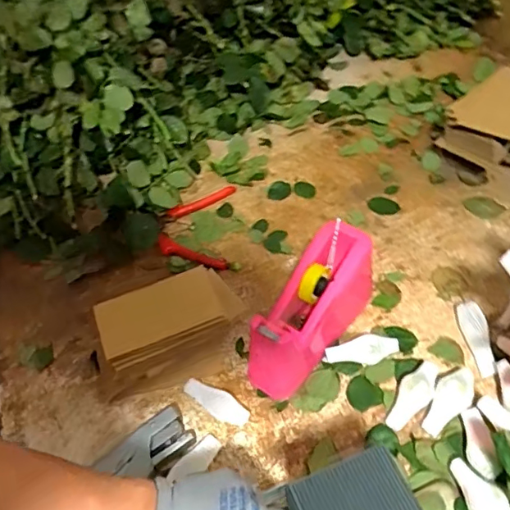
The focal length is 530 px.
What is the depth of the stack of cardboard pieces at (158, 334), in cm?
61.8
